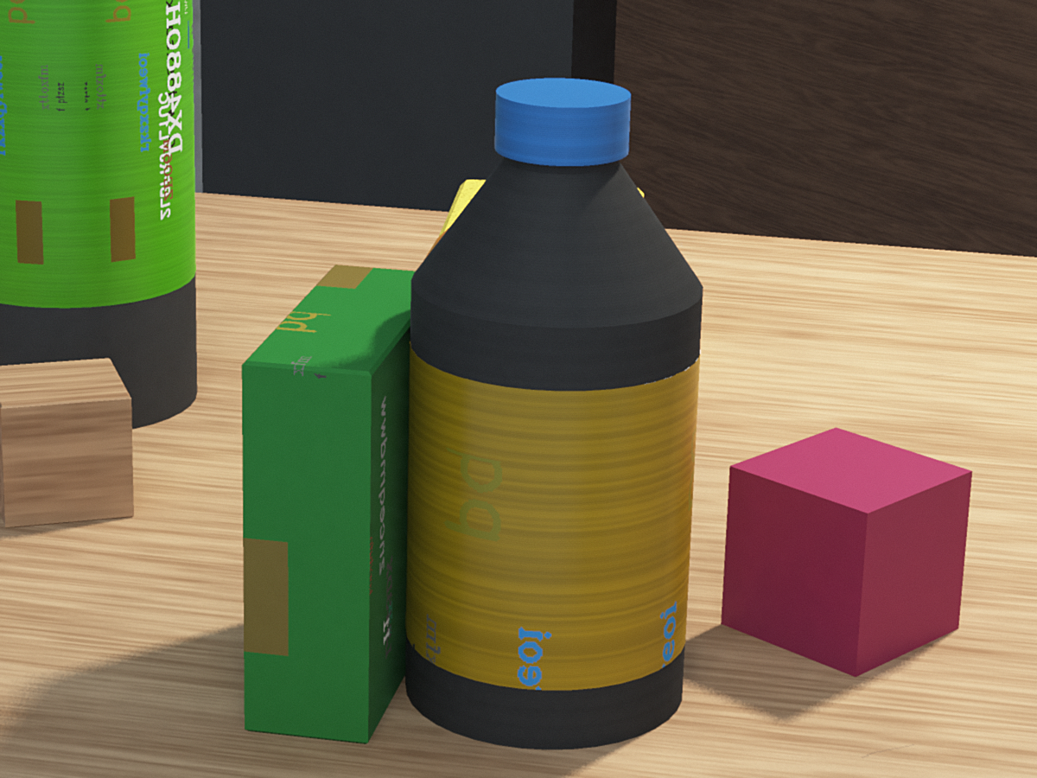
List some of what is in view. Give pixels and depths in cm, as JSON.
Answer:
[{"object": "bottle", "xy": [551, 440], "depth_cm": 58.0}, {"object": "box", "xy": [327, 509], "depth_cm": 58.7}]

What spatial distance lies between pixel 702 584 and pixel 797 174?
3140 millimetres

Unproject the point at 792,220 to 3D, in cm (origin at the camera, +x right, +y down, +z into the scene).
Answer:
(39.5, -24.4, 382.4)

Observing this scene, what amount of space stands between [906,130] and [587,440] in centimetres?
308.3

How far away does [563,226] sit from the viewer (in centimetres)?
57.8

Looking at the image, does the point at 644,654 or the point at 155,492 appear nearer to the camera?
the point at 644,654

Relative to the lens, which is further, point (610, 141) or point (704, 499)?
point (704, 499)

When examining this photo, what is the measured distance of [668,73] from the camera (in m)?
4.00

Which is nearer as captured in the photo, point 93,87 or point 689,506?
point 689,506

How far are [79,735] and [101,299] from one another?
0.21 metres

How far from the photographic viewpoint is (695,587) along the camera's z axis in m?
0.70

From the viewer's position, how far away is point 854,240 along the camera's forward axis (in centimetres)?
372.3

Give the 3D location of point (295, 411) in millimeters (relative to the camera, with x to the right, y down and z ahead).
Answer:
(-49, 5, 581)

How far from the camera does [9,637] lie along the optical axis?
65.5 centimetres

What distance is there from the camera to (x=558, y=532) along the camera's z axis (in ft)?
1.93

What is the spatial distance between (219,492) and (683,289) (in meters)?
0.21

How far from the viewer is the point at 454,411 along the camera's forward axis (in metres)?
0.59

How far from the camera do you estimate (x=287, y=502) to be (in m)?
0.59
